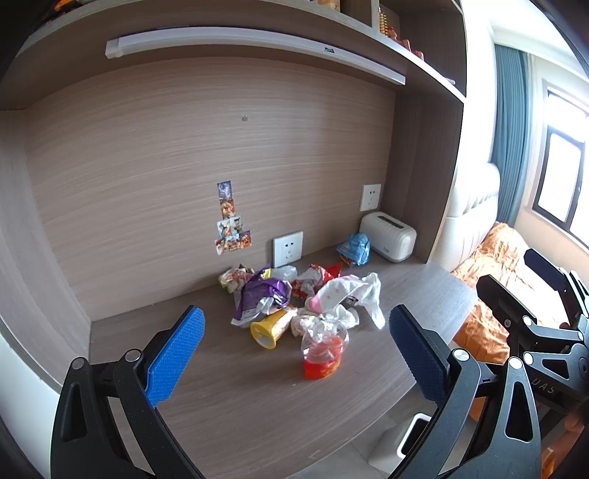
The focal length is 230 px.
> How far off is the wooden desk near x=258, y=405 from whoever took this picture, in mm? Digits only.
290
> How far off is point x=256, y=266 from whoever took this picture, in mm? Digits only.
572
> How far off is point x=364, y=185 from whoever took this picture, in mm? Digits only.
648
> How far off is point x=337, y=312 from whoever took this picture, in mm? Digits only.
426
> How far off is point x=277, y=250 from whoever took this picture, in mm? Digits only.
571
